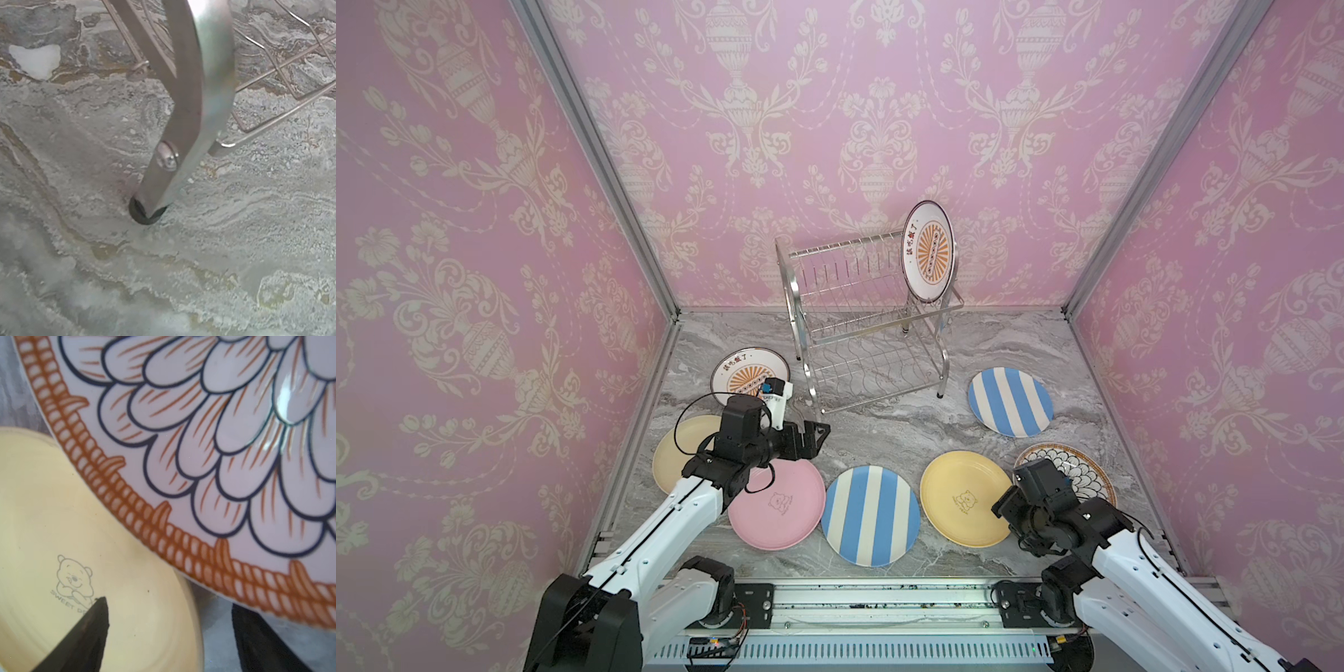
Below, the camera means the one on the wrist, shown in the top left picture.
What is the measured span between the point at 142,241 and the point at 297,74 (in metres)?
0.14

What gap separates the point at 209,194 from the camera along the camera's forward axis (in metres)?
0.24

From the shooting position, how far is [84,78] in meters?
0.25

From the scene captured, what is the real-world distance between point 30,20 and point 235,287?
159 mm

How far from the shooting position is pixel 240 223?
24.4 centimetres

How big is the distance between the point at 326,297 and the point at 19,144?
6.58 inches

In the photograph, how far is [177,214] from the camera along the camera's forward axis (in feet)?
0.78

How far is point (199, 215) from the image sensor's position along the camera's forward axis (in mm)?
240

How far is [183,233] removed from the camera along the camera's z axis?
236 millimetres

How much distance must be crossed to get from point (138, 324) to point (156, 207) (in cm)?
5.1

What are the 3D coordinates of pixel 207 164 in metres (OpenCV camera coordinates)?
(0.023, -0.002, 0.249)

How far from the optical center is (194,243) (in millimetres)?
236

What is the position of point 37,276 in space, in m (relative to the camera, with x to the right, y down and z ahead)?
(-0.049, 0.040, 0.219)

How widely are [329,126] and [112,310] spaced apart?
0.511 feet

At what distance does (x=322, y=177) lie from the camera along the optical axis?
26.2cm

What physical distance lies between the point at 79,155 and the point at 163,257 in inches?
2.35

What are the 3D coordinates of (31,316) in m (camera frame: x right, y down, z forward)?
(-0.049, 0.054, 0.215)

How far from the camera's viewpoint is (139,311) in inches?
8.78
